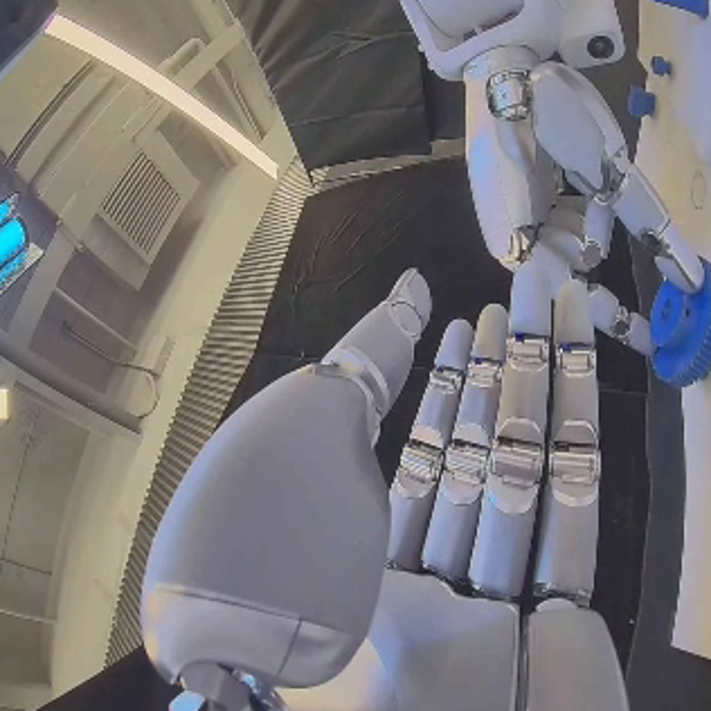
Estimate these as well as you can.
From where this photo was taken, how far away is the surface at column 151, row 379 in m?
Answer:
1.73 m.
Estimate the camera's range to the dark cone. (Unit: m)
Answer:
I don't see any dark cone in this image.
